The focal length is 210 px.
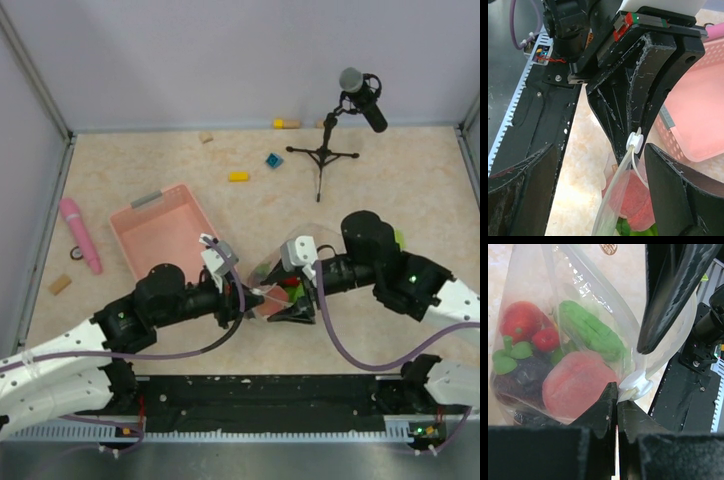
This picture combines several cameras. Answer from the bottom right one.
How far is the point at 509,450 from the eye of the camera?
3.2 cm

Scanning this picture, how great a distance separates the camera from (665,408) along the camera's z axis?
370mm

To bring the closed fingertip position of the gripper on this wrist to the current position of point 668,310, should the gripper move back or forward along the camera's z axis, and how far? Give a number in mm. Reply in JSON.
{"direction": "back", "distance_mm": 63}

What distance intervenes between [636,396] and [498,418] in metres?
0.255

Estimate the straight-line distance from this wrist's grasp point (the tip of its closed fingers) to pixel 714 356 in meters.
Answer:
0.377

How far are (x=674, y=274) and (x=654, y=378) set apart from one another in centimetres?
32.3

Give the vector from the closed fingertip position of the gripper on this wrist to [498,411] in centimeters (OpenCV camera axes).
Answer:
(-15.5, 4.8, 14.8)

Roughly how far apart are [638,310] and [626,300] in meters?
0.033

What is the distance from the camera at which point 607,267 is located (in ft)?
1.584

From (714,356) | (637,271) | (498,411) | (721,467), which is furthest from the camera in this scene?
(637,271)

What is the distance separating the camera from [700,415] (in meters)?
0.379

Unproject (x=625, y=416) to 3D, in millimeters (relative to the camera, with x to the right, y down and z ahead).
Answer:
(8, 22, 88)

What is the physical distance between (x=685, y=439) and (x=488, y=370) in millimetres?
339

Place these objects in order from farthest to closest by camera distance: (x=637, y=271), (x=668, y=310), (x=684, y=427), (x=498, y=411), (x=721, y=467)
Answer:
(x=637, y=271)
(x=684, y=427)
(x=498, y=411)
(x=668, y=310)
(x=721, y=467)

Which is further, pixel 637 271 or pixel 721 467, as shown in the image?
pixel 637 271

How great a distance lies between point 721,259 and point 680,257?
0.219 feet

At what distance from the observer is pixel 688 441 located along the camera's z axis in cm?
3.1

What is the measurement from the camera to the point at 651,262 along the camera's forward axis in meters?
0.110

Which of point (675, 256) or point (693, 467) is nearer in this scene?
point (693, 467)

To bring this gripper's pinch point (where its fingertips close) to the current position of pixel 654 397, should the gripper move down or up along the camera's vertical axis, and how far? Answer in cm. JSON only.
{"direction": "down", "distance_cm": 4.4}

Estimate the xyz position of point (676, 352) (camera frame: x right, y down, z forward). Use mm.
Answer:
(147, -19, 432)

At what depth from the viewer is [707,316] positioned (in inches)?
16.46

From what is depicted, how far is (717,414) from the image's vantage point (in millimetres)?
392

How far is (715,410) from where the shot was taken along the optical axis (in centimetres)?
39.6

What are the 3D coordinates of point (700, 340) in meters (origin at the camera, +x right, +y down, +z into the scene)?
(0.202, -0.046, 0.443)

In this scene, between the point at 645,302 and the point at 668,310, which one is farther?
the point at 645,302

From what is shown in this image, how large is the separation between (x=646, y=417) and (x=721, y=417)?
0.378 metres
